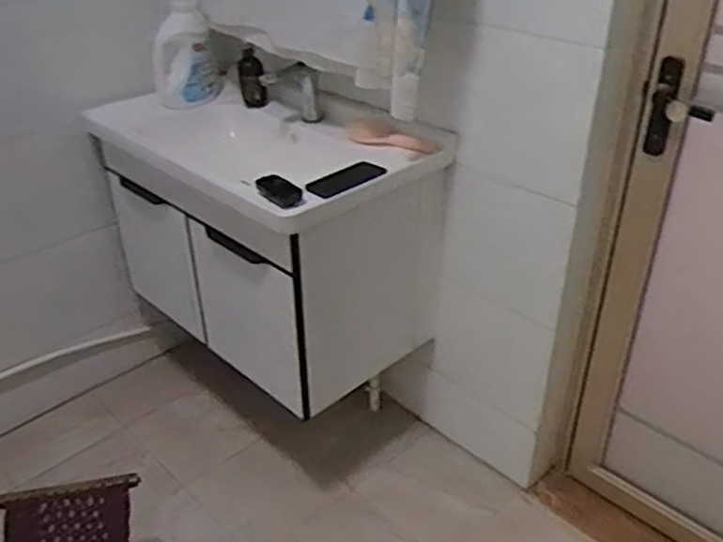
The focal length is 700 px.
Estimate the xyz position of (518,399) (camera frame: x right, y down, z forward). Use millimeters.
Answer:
(361, 296, 1613)

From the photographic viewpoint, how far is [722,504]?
146.2 cm

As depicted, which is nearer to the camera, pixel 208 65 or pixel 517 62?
pixel 517 62

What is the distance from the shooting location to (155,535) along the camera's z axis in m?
1.510

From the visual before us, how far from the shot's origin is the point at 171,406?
1774mm

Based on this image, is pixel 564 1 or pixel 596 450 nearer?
pixel 564 1

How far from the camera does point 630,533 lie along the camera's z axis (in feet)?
4.958

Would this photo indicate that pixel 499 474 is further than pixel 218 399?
No

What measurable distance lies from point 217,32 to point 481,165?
1.878 ft

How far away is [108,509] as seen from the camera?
4.194 feet

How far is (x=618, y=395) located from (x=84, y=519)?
1.082m

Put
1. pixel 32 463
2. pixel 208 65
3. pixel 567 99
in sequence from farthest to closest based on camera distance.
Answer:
pixel 32 463 → pixel 208 65 → pixel 567 99

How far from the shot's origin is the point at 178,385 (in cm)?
181.2

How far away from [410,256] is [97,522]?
2.519 ft

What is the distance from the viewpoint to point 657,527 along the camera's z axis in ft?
4.949

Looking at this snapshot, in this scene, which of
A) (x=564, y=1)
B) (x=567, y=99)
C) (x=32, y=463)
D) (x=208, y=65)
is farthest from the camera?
(x=32, y=463)

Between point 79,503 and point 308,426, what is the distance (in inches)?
22.84

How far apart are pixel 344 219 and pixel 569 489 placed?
2.726 ft

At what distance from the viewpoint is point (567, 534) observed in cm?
150.8

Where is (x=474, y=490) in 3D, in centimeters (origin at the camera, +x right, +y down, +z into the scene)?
(25.7, 50.0, 159.6)

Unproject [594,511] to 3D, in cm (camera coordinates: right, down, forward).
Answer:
(51.4, 53.0, 154.8)

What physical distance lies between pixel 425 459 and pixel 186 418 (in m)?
0.602

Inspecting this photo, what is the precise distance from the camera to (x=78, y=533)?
1248 mm
